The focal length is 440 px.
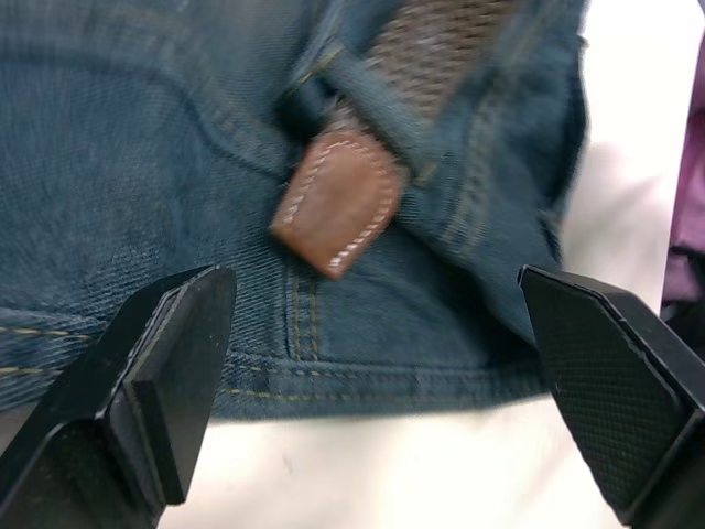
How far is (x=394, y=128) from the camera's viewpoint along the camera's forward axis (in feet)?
0.378

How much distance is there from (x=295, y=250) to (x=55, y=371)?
0.055m

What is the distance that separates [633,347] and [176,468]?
0.236 ft

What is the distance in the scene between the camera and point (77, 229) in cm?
8.2

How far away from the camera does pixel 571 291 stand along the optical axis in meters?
0.082

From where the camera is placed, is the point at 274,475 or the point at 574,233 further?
the point at 574,233

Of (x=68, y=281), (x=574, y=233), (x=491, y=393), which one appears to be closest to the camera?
(x=68, y=281)

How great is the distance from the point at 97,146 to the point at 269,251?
46mm

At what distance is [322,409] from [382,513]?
42 millimetres

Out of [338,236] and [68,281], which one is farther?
[338,236]

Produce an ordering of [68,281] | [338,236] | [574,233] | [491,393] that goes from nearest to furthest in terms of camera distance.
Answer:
[68,281], [338,236], [491,393], [574,233]

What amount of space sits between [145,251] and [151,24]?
5.0 cm

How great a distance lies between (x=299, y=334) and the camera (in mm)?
118

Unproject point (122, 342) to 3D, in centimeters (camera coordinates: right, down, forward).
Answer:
(-3.3, 1.1, 6.3)

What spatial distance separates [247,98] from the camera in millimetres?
112

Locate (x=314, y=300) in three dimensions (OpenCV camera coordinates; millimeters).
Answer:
(-10, 10, 121)

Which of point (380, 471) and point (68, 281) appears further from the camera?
point (380, 471)

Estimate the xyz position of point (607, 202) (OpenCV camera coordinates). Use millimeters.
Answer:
(139, -34, 234)

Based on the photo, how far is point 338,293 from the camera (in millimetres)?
126

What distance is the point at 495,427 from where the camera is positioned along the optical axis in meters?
0.164

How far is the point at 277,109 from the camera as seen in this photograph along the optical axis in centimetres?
11.6

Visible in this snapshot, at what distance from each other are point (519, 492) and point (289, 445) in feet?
0.337

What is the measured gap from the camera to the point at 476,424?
0.158 metres
